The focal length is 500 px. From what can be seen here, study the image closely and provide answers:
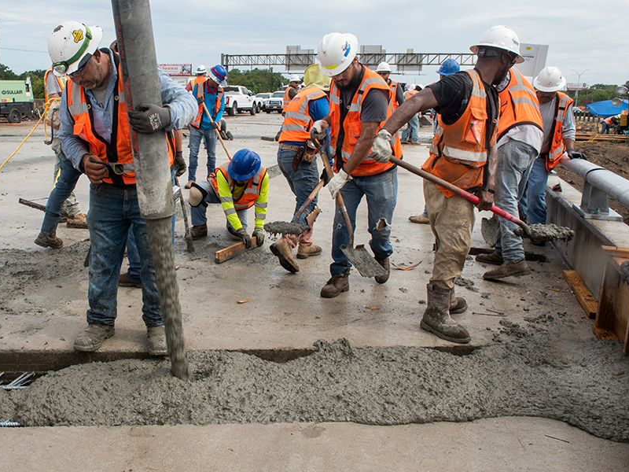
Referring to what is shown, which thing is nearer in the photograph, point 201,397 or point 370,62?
point 201,397

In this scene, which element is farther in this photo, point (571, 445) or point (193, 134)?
point (193, 134)

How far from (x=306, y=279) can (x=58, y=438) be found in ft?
7.98

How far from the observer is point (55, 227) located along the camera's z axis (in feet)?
15.5

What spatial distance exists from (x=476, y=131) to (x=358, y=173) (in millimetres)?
1012

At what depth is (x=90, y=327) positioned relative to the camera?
3.01m

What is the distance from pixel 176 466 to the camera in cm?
219

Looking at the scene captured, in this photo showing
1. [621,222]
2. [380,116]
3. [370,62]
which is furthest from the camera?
[370,62]

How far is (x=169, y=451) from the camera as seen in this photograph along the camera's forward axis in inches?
89.6

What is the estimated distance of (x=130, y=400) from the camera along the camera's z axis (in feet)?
8.46

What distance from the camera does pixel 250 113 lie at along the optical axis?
119 ft

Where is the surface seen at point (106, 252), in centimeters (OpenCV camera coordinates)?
(-127, 10, 299)

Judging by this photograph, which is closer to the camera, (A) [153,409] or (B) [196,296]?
(A) [153,409]

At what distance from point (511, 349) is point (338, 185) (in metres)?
1.55

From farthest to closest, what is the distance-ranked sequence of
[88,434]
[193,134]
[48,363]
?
[193,134]
[48,363]
[88,434]

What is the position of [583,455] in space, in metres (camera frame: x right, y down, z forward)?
(1.25, 1.02, 2.35)

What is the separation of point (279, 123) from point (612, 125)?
659 inches

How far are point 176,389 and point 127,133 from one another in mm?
1435

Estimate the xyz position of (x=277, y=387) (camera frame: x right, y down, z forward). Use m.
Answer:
(-0.20, 0.83, 2.73)

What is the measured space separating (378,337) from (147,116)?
6.46ft

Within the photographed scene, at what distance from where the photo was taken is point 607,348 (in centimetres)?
310

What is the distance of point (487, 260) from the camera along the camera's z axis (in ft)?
16.4

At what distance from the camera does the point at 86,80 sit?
8.57 feet
